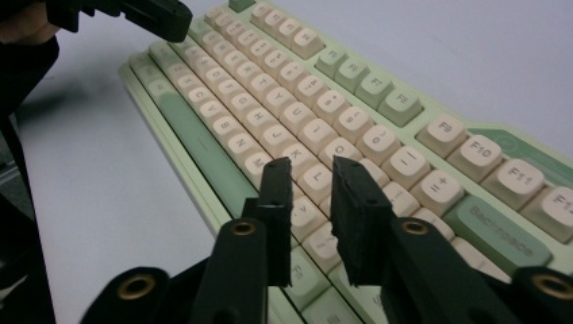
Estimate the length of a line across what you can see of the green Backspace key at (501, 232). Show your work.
Physical size ≈ 1.8 cm
Opposite edges: (484, 254), (511, 221)
Size in the image = sqrt((511 - 484)^2 + (254 - 221)^2) = 43 px
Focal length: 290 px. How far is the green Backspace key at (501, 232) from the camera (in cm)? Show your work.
Distance from the camera = focal length * physical size / size in the image = 290 * 1.8 / 43 = 12.1 cm
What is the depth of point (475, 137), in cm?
13.7
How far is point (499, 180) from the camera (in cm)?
12.7
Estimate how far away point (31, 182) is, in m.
0.214
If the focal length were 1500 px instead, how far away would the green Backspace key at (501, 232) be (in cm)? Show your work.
Distance from the camera = focal length * physical size / size in the image = 1500 * 1.8 / 43 = 62.8 cm
